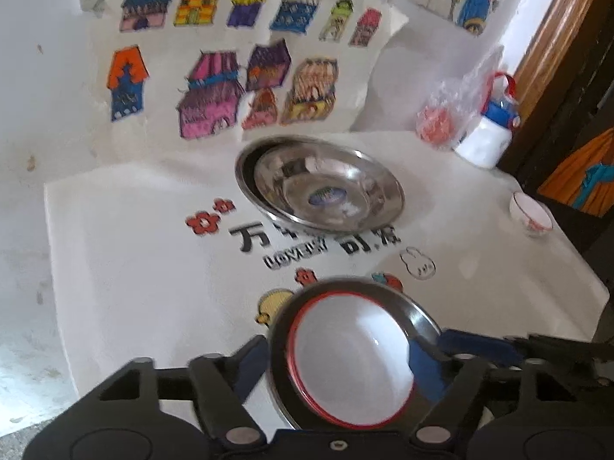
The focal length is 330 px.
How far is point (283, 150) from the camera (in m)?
0.351
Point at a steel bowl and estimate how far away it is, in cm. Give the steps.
Location: (314, 185)
Endpoints: (235, 168), (403, 204)
Size in pixels = √((403 - 235)² + (204 - 168)²) = 172 px
Real size ≈ 17.5 cm
Distance from the camera = focal length × real size / size in pixels = 330 × 17.5 / 172 = 33.6 cm
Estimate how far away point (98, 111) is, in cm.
23.3
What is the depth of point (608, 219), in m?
1.123
